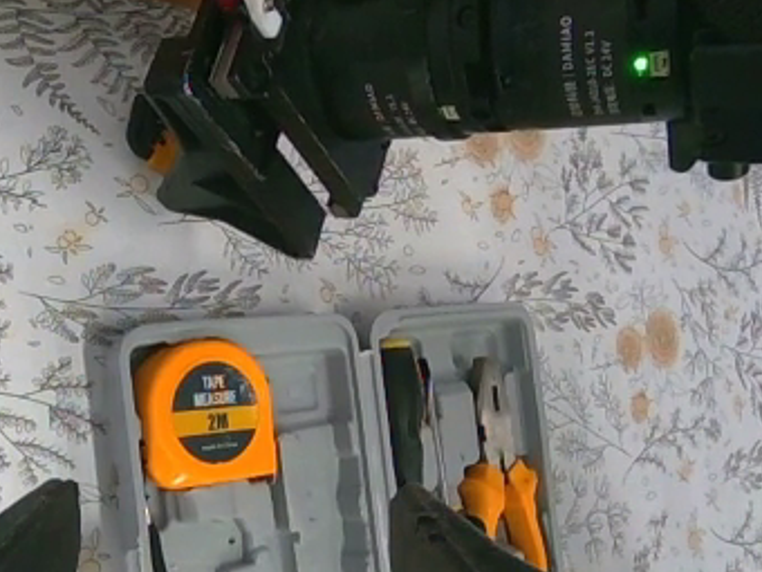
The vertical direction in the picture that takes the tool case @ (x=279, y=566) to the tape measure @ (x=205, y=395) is up.
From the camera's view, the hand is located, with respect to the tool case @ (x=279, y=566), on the left.
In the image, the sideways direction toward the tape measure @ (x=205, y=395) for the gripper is left.
